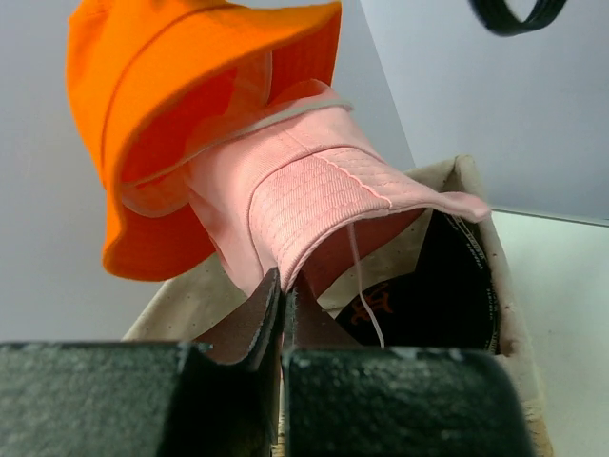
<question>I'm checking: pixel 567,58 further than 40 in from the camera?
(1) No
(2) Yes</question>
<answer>(1) No</answer>
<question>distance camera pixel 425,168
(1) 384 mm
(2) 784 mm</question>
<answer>(1) 384 mm</answer>
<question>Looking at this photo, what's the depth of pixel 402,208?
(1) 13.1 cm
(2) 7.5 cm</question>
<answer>(1) 13.1 cm</answer>
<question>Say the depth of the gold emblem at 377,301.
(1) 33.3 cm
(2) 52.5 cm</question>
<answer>(1) 33.3 cm</answer>
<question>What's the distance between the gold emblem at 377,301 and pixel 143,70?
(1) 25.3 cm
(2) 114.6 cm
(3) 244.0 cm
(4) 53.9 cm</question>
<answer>(1) 25.3 cm</answer>
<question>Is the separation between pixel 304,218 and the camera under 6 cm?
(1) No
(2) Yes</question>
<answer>(1) No</answer>
